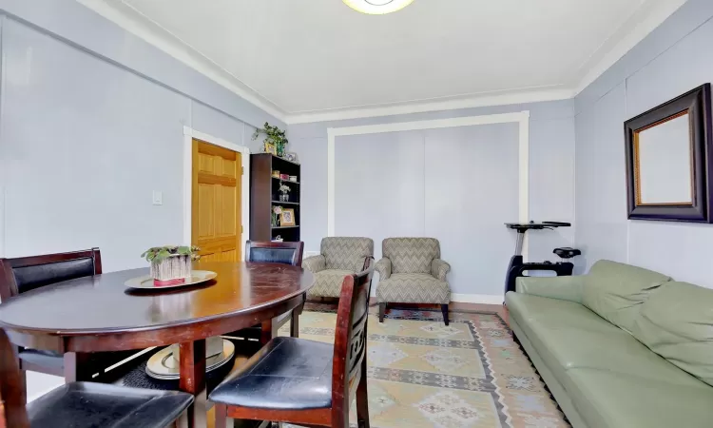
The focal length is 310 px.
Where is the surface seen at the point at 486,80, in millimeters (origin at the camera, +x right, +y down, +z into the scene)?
(1437, -1479, 3400)

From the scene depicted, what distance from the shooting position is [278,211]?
13.7ft

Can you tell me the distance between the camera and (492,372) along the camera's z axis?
7.22 feet

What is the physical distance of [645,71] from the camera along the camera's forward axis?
2.35 meters

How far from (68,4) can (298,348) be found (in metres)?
2.61

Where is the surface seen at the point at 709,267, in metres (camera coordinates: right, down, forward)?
(2.06, 0.31, 1.79)

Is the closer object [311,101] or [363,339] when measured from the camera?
[363,339]

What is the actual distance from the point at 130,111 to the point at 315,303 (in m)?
2.77

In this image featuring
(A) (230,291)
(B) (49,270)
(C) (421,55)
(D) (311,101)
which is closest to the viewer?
(A) (230,291)

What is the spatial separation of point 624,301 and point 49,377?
12.3 ft

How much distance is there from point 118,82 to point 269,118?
2022 millimetres

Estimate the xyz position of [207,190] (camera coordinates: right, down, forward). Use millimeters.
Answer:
(-1596, -250, 3293)

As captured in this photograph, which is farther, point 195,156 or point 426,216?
point 426,216

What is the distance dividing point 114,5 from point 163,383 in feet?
8.34

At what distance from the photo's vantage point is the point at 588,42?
8.80 feet

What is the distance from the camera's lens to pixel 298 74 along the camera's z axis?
3.28m

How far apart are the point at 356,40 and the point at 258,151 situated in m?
2.05

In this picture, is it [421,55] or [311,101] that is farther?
[311,101]

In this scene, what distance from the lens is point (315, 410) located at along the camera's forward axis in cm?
104

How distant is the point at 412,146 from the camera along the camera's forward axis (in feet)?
13.7

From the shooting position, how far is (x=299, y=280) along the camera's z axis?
1.52 meters

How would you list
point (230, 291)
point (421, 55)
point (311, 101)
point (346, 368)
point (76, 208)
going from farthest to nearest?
point (311, 101), point (421, 55), point (76, 208), point (230, 291), point (346, 368)

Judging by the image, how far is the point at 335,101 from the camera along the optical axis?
403 cm
